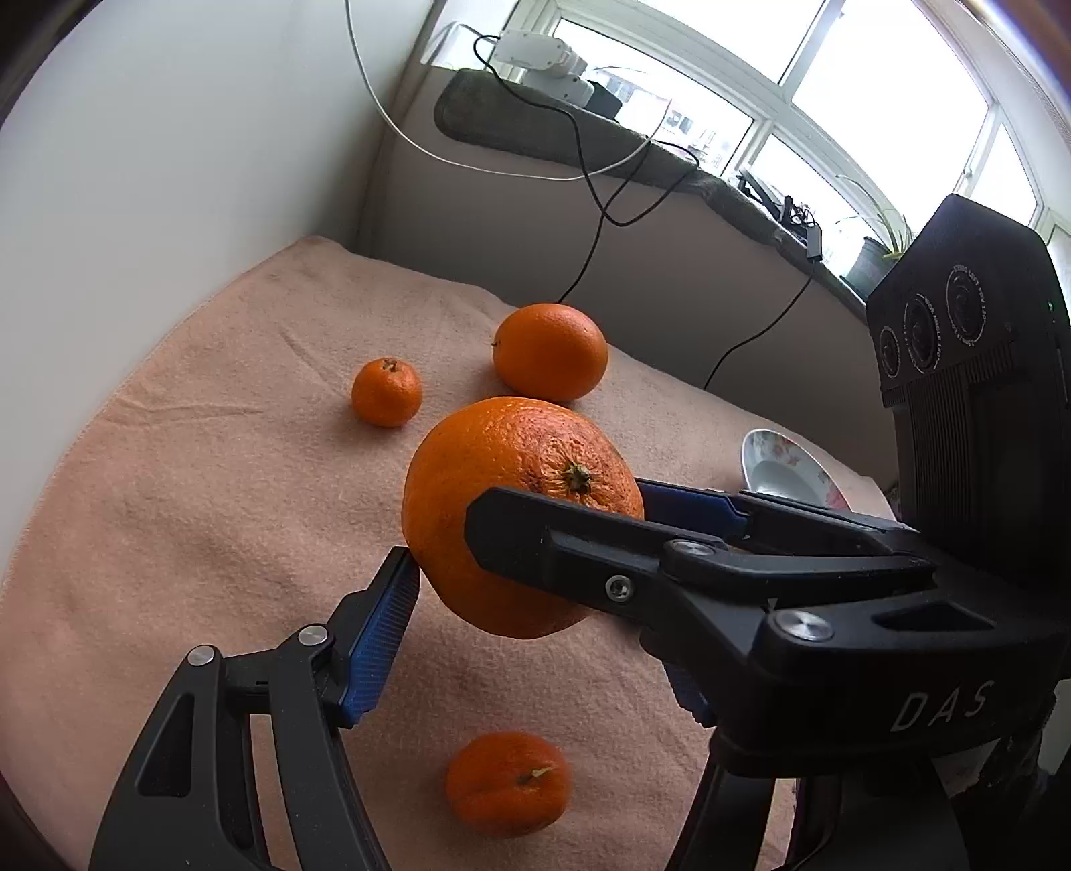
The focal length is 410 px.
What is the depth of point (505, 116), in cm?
32.7
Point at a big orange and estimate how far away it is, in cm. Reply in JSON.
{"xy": [480, 455], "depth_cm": 10.0}
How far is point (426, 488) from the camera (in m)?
0.10
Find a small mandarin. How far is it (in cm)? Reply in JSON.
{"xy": [387, 392], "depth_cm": 19.2}
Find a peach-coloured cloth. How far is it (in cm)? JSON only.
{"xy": [200, 469], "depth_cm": 14.2}
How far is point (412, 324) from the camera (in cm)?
27.2
